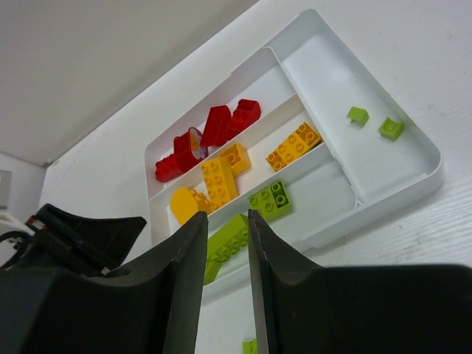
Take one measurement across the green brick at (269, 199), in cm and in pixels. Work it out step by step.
Actual span ≈ 3.6 cm
Edges: (263, 189), (279, 217)
Span in the image = √((279 − 263)² + (217 − 189)²) = 32 px
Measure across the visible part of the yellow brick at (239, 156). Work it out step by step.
Actual span ≈ 2.6 cm
Edges: (230, 163), (246, 152)
Span in the image = √((246 − 230)² + (163 − 152)²) = 19 px
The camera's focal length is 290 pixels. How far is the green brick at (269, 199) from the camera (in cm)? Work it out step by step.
Distance = focal length × actual span / span in the image = 290 × 3.6 / 32 = 32.6 cm
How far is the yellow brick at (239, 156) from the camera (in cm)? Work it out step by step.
Distance = focal length × actual span / span in the image = 290 × 2.6 / 19 = 39.7 cm
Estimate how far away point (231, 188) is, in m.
0.36
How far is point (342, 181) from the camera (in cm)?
30.4
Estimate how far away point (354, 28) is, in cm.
36.4
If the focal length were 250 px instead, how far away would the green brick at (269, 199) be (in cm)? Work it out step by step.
Distance = focal length × actual span / span in the image = 250 × 3.6 / 32 = 28.1 cm
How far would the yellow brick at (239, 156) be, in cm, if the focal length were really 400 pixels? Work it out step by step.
Distance = focal length × actual span / span in the image = 400 × 2.6 / 19 = 54.7 cm
